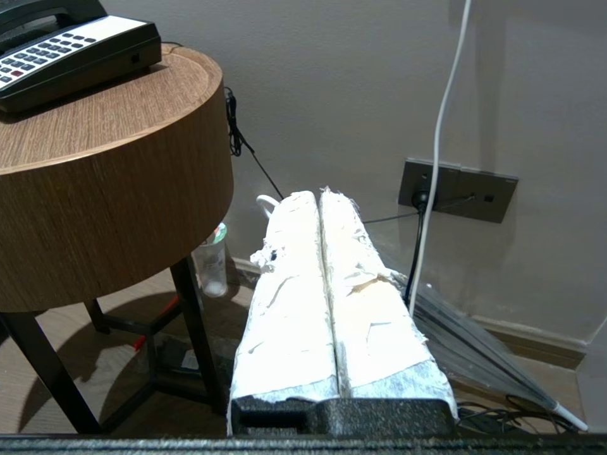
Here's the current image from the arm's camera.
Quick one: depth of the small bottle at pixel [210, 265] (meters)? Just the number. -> 0.914
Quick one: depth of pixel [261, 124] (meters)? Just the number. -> 0.717
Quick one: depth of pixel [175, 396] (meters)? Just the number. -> 0.759
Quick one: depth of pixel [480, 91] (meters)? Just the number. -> 0.576
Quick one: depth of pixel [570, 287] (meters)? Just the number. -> 0.733
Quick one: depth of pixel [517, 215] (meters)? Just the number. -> 0.675
